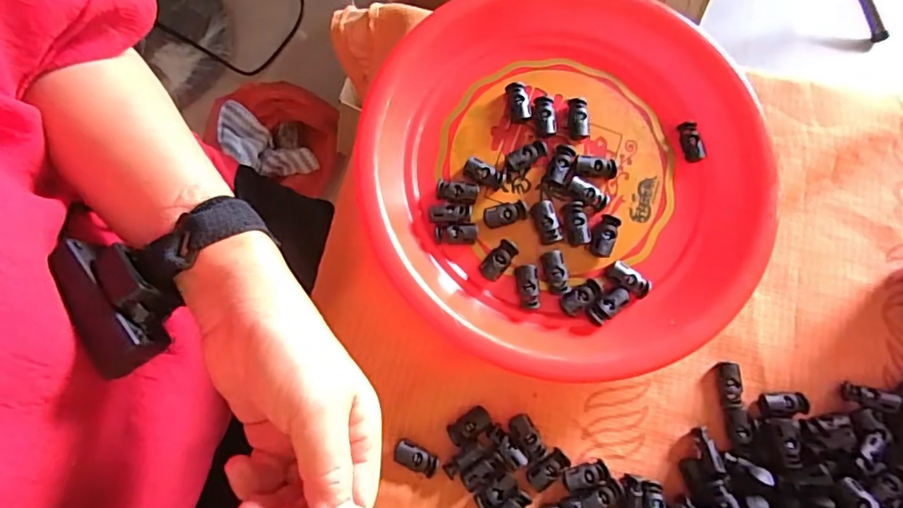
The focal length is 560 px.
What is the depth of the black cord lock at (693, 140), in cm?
37.5
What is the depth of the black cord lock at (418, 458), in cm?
33.6
